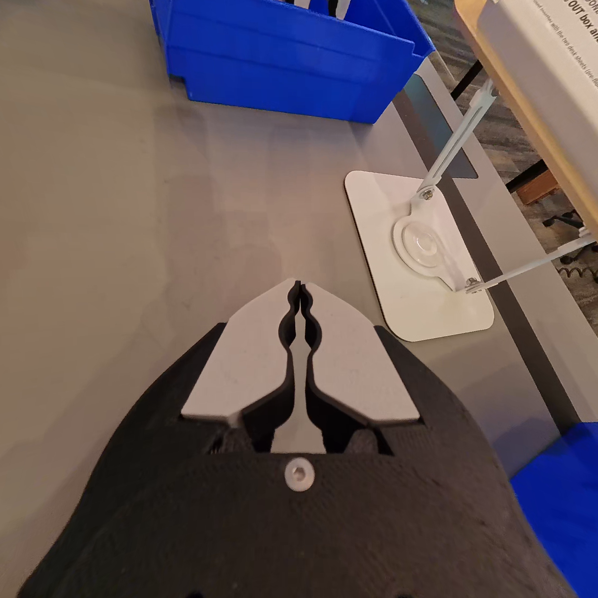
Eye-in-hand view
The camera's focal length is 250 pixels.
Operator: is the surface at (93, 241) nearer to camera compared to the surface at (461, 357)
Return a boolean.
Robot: true
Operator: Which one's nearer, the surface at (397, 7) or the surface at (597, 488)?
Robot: The closer one is the surface at (597, 488).
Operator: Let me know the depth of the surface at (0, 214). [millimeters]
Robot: Maybe 183 mm.
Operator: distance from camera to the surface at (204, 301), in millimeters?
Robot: Close to 210 mm.
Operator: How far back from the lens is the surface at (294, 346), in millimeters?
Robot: I'd estimate 222 mm.
